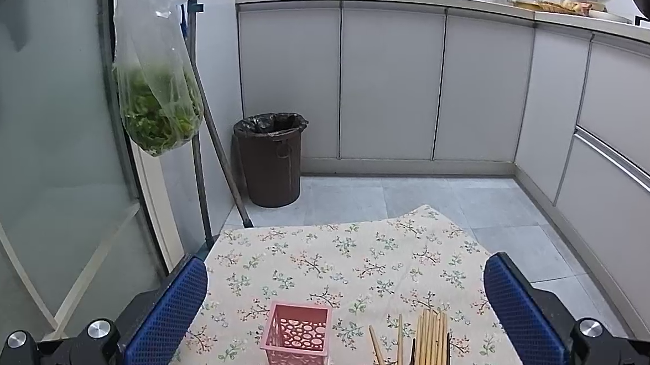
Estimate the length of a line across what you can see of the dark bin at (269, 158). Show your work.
Real size ≈ 37.1 cm
Opposite edges: (260, 206), (272, 113)
Size in the image = √((272 - 260)² + (206 - 113)²) = 94 px
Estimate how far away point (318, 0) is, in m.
1.177
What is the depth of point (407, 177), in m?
1.502
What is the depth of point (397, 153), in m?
1.455
